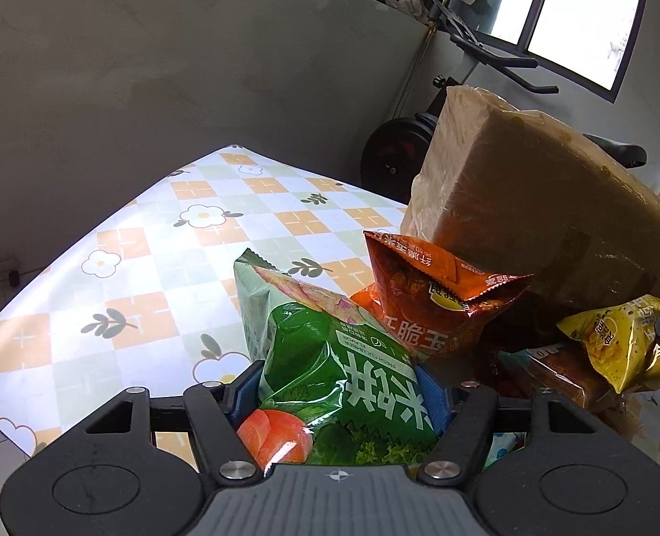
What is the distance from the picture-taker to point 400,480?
55mm

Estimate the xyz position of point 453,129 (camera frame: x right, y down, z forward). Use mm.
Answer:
(116, -132, 297)

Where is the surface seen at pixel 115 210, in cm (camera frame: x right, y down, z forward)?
(-71.3, -19.8, 98.6)

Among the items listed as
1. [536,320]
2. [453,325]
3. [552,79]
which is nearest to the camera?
[453,325]

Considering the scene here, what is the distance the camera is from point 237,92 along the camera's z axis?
1.035 metres

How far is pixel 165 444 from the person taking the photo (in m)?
0.169

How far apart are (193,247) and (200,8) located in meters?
0.885

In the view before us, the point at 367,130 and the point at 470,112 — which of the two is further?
the point at 367,130

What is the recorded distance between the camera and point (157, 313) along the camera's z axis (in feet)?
0.852

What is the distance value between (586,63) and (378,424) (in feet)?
5.624

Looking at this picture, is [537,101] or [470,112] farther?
[537,101]

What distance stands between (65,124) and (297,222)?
83.7 centimetres

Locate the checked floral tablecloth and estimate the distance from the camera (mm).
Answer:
(128, 269), 288 mm

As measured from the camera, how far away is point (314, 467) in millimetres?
59

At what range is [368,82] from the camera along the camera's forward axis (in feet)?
4.457

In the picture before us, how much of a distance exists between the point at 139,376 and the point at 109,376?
23 mm

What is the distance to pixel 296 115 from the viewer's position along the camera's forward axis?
125.3 cm

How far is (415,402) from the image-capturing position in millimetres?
111

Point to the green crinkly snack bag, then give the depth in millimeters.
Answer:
(342,390), 99 millimeters
